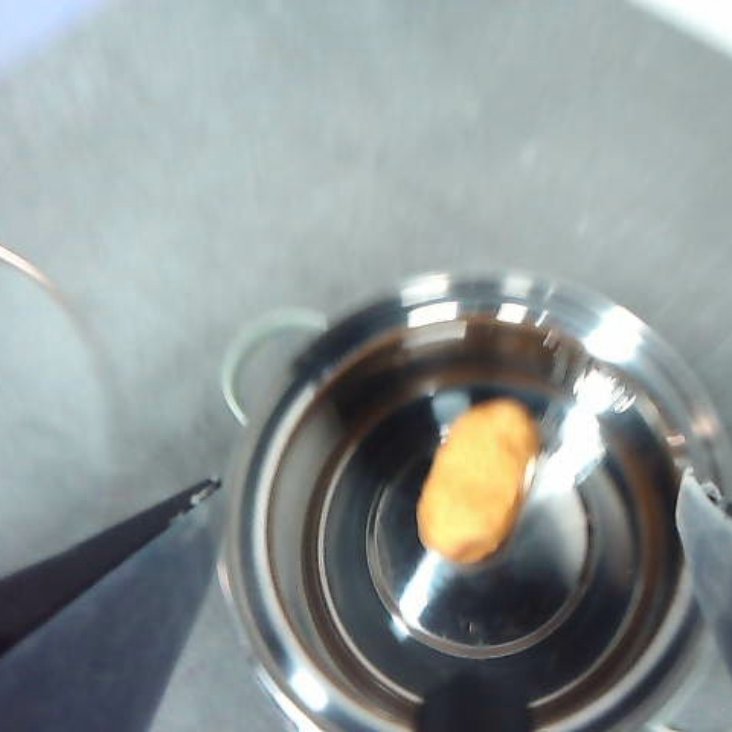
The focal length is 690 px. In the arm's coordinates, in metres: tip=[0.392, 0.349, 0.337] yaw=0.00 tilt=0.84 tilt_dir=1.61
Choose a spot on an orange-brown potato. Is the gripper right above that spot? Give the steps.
Orange-brown potato: pixel (471, 496)
Spot straight below the gripper: (476, 635)
Offset right in the image ≈ -0.002 m
Offset up in the image ≈ 0.060 m
Image right, in the arm's axes = (cos(yaw), sin(yaw)) = (cos(0.00), sin(0.00)) = (1.000, 0.000)
Image up, in the arm's axes = (-sin(yaw), cos(yaw)) = (0.000, 1.000)
Move = offset right × image right + offset up × image up = -0.002 × (1.000, 0.000) + 0.060 × (0.000, 1.000) = (-0.002, 0.060) m
Goal = tip + move = (0.392, 0.349) + (-0.002, 0.060) = (0.390, 0.409) m
Length of the move = √((-0.002)² + 0.060²) = 0.060 m
Lined up (within 0.02 m)? 0.060 ≥ 0.02, so no
